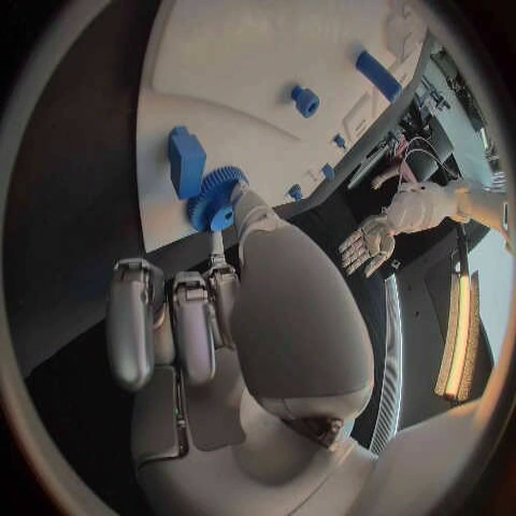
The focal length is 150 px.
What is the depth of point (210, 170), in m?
0.102
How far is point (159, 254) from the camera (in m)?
0.148
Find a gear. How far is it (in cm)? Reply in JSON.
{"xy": [212, 210], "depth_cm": 11.5}
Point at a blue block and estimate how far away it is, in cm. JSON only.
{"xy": [187, 156], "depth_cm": 5.4}
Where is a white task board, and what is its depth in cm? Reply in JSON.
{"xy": [244, 104], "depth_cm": 6.6}
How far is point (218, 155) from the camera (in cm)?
9.6
